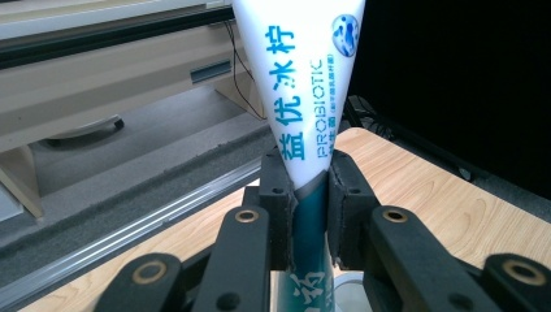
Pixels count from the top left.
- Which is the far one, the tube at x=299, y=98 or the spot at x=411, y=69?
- The spot at x=411, y=69
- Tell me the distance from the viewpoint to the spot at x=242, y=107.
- 1.802 m
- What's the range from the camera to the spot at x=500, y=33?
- 0.862 m
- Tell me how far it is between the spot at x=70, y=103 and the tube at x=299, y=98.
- 1.257 m
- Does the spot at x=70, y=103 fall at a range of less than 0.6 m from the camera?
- No
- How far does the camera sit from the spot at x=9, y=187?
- 1.039 m
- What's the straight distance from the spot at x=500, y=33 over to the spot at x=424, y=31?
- 0.257 m
